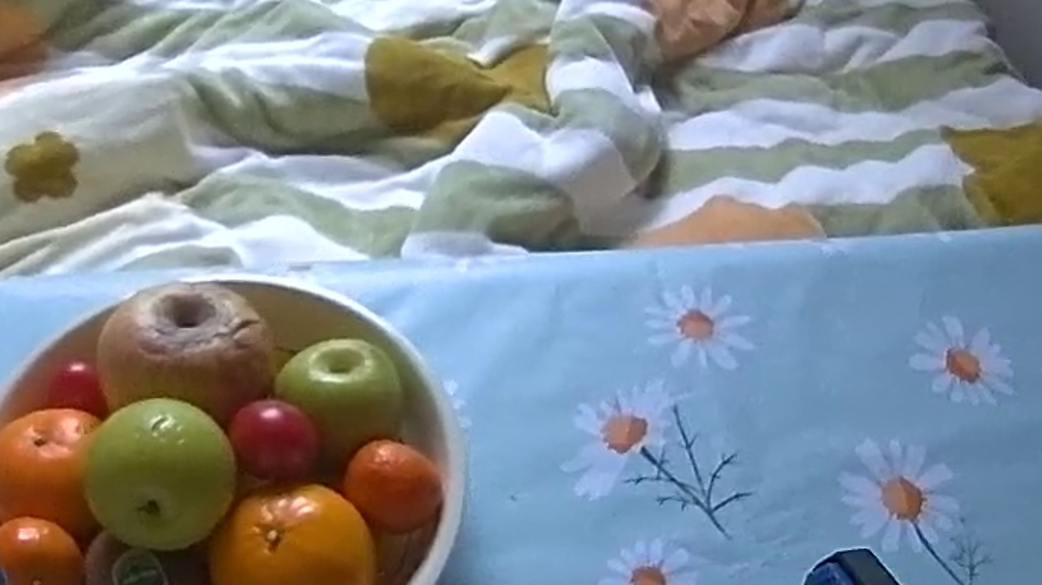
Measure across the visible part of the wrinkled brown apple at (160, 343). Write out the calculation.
Real size ≈ 7.2 cm
Endpoints: (97, 334), (279, 360)
Size in pixels = √((279 - 97)² + (360 - 334)²) = 184 px
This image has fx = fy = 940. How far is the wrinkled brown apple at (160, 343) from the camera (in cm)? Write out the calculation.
Distance from the camera = focal length × real size / size in pixels = 940 × 7.2 / 184 = 36.8 cm
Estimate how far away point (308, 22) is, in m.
0.88
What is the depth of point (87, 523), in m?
0.33
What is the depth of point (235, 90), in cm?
81.6
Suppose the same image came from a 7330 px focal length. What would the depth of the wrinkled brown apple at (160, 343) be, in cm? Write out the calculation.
Distance from the camera = focal length × real size / size in pixels = 7330 × 7.2 / 184 = 286.8 cm
